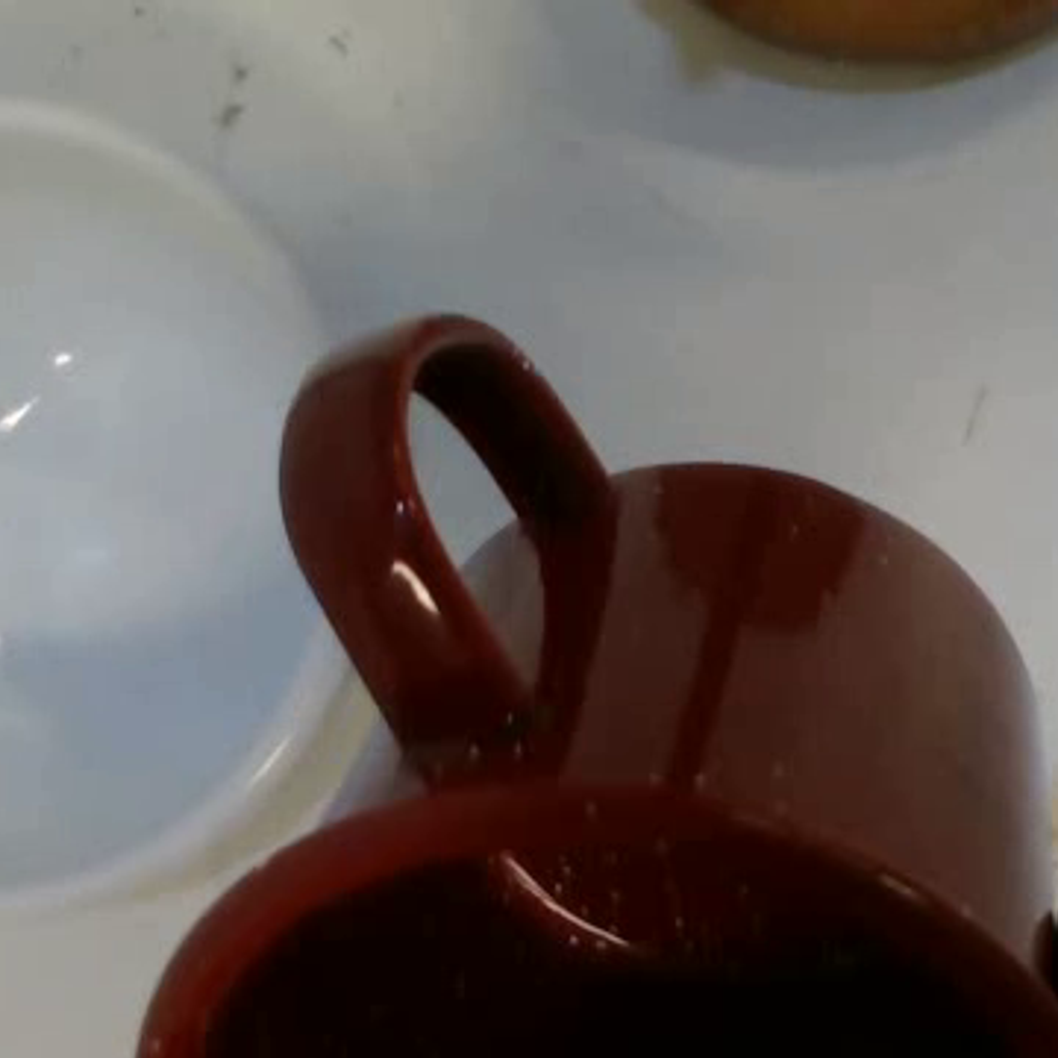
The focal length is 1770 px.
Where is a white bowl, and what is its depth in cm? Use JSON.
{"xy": [22, 504], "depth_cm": 38.9}
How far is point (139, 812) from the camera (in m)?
0.37
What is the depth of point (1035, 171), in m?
0.36
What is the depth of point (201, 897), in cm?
39.4
